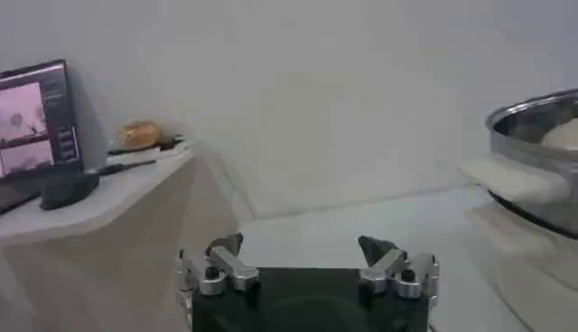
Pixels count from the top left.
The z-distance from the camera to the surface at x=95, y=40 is 0.648 metres.
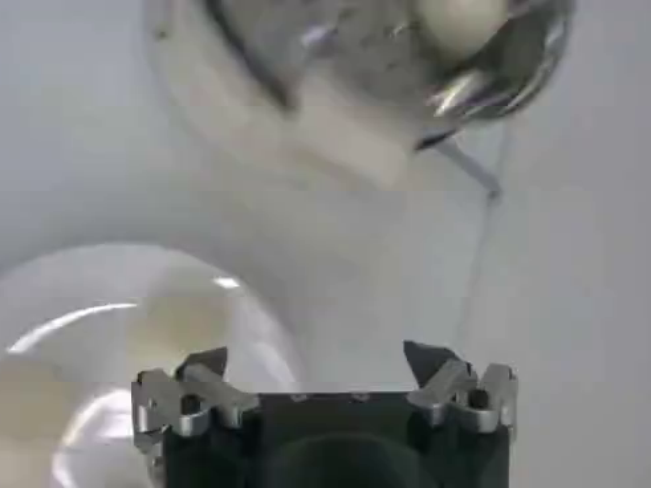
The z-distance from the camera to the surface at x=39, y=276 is 0.307 metres.
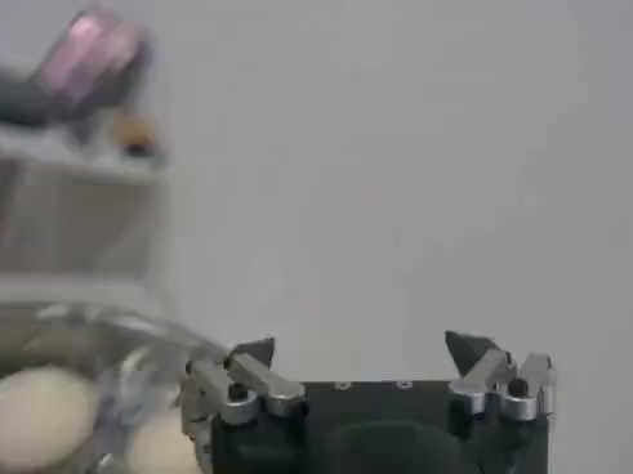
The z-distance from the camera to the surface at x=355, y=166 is 0.593 metres.
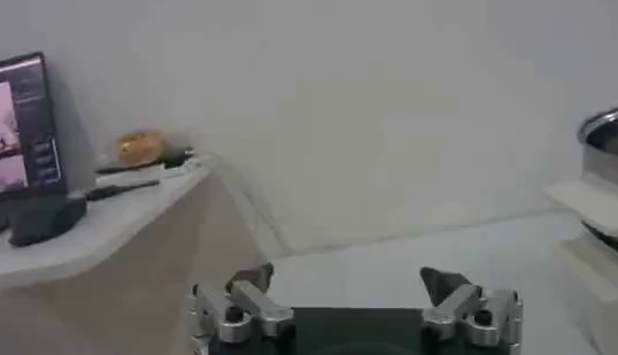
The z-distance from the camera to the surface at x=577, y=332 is 0.394 metres.
